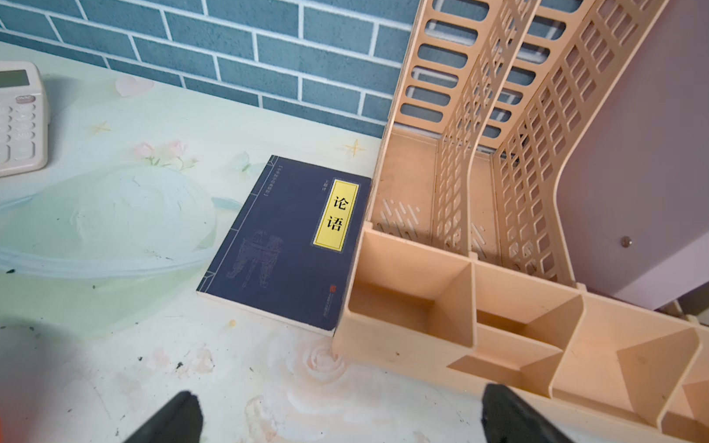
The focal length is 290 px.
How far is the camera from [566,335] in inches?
9.05

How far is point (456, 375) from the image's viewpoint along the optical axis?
0.751 feet

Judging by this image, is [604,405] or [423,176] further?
[423,176]

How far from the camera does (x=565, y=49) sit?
346mm

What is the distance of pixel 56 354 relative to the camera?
216 mm

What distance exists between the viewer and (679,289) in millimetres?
212

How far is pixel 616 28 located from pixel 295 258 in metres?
0.347

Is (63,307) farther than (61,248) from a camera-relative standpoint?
No

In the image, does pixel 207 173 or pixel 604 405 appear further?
pixel 207 173

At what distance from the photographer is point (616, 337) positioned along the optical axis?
25.7 centimetres

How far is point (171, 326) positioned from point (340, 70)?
358mm

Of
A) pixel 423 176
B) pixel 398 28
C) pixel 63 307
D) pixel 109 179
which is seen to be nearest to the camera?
pixel 63 307

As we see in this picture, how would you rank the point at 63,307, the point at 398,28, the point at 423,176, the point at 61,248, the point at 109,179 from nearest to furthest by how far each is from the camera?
1. the point at 63,307
2. the point at 61,248
3. the point at 109,179
4. the point at 398,28
5. the point at 423,176

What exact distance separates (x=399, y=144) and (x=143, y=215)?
34.1 centimetres

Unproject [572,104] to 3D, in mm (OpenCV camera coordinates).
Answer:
(217, -109, 316)

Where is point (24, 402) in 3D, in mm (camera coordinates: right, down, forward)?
(-242, 123, 195)

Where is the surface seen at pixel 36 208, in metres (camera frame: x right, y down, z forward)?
(-0.328, -0.012, 0.281)

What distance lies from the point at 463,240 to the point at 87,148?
434 mm

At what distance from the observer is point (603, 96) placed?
269 mm

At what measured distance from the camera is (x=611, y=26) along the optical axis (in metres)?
0.290

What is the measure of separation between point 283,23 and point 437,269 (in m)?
0.346

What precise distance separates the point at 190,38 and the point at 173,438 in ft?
1.563

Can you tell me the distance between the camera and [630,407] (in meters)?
0.250
